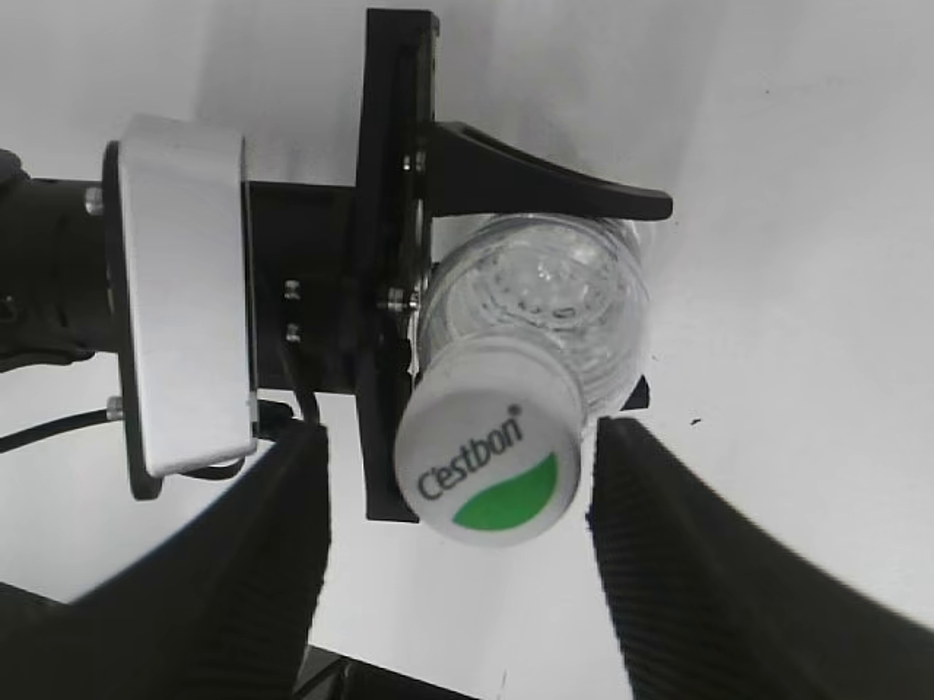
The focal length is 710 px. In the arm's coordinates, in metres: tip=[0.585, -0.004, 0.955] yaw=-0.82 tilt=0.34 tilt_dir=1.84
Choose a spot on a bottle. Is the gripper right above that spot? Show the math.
Bottle: pixel (547, 299)
Where the gripper would land: (463, 473)
Gap right in the image ≈ 0.002 m
Gap up in the image ≈ 0.016 m
Image right, in the arm's axes = (cos(yaw), sin(yaw)) = (cos(-0.82), sin(-0.82)) = (0.682, -0.731)
Image up, in the arm's axes = (-sin(yaw), cos(yaw)) = (0.731, 0.682)
Move = gap right · image right + gap up · image up = 0.002 · (0.682, -0.731) + 0.016 · (0.731, 0.682) = (0.013, 0.009) m
New position = tip + move = (0.585, -0.004) + (0.013, 0.009) = (0.598, 0.005) m
Distance to move = √(0.013² + 0.009²) = 0.016 m
Lined up (within 0.02 m)? 0.016 < 0.02, so yes
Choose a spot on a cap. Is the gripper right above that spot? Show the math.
Cap: pixel (489, 457)
Where the gripper would land: (463, 473)
Gap right in the image ≈ 0.005 m
Gap up in the image ≈ 0.005 m
Image right, in the arm's axes = (cos(yaw), sin(yaw)) = (cos(-0.82), sin(-0.82)) = (0.682, -0.731)
Image up, in the arm's axes = (-sin(yaw), cos(yaw)) = (0.731, 0.682)
Move = gap right · image right + gap up · image up = 0.005 · (0.682, -0.731) + 0.005 · (0.731, 0.682) = (0.007, 0.000) m
New position = tip + move = (0.585, -0.004) + (0.007, 0.000) = (0.592, -0.004) m
Distance to move = √(0.007² + 0.000²) = 0.007 m
Lined up (within 0.02 m)? 0.007 < 0.02, so yes
